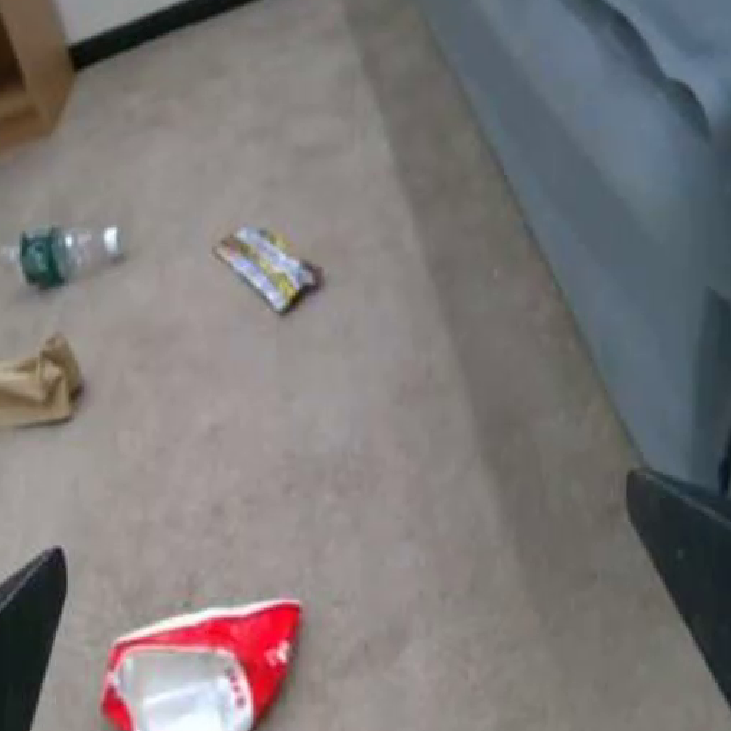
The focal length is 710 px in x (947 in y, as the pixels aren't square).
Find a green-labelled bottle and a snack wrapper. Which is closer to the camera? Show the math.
Green-labelled bottle: at (61, 250), depth ~ 104.4 cm
Snack wrapper: at (266, 267), depth ~ 92.1 cm
Comparison: 92.1 < 104.4
Closer to the camera: snack wrapper
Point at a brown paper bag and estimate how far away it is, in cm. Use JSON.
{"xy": [16, 385], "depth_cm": 83.9}
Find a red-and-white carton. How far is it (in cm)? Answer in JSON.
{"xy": [198, 679], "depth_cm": 52.9}
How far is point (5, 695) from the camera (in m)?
0.105
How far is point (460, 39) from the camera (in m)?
0.886
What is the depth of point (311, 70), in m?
1.332
